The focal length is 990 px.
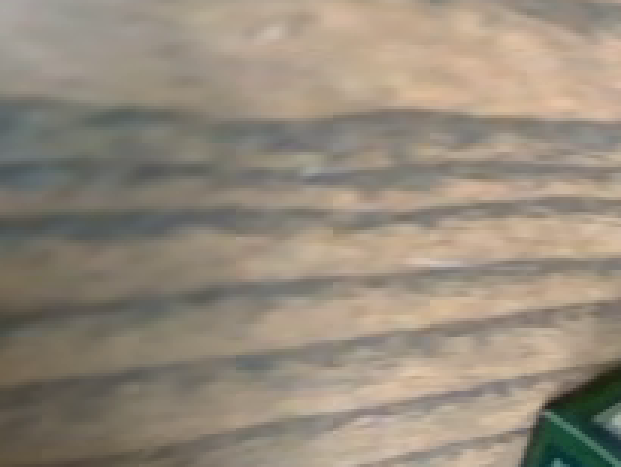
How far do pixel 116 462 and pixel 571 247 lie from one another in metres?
0.052

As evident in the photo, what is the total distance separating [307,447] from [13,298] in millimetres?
38

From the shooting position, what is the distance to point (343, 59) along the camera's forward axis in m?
0.068

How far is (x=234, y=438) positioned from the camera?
0.269 ft

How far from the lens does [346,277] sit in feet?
0.264

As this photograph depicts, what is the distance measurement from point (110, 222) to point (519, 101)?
1.48 inches

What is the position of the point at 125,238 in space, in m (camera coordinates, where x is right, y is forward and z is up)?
(-0.012, 0.063, 0.000)

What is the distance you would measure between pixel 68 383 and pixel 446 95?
3.5 centimetres

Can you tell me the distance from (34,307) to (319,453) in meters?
0.039

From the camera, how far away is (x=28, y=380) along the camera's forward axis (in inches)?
2.53

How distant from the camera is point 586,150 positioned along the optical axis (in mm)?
93

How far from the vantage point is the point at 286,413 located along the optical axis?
0.085 m

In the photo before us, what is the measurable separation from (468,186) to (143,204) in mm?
32

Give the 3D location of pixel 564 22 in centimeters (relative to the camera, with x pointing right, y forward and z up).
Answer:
(2.0, 8.1, 1.7)

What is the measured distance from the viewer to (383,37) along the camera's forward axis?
69 millimetres

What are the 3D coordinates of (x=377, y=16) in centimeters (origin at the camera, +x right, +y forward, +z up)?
(0.4, 6.8, 1.4)

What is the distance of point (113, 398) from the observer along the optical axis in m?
0.070

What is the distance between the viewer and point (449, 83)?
0.250 ft

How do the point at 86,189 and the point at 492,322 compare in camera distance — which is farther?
the point at 492,322

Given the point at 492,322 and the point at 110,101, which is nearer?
the point at 110,101
